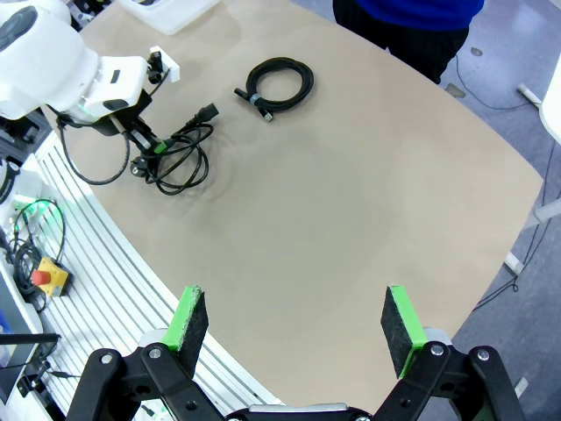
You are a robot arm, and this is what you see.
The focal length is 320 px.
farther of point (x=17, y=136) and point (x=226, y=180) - Point (x=17, y=136).
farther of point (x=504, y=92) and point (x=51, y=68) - Point (x=504, y=92).
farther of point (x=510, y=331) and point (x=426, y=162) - Point (x=510, y=331).
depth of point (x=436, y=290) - 45 cm.
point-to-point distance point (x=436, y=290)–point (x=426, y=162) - 21 cm.
